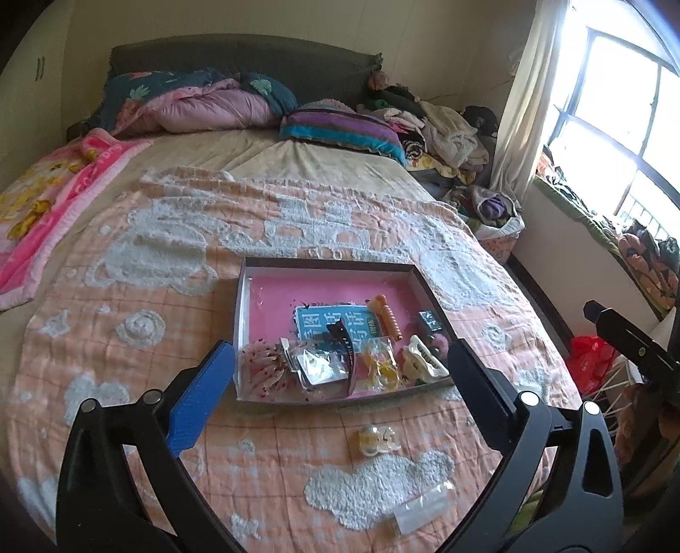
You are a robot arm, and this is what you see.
Q1. I'd like to know which is nearer the camera: the spot at column 352, row 86 or the spot at column 328, row 332.
A1. Looks like the spot at column 328, row 332.

Q2. I'd like the distance from the camera to the spot at column 446, row 309. (Unit: cm)
A2. Maybe 45 centimeters.

Q3. Let me know whether the spot at column 144, row 239 is farther from the camera than 16 centimeters. Answer yes or no.
A3. yes

Q4. What's the as-the-crow-flies distance from the spot at column 144, row 239 to the spot at column 352, row 86 in cm?
A4. That's roughly 187 centimeters.

Q5. How far away does the spot at column 553, row 238 sit from the point where this was shot in cm?
A5. Maybe 131 centimeters.

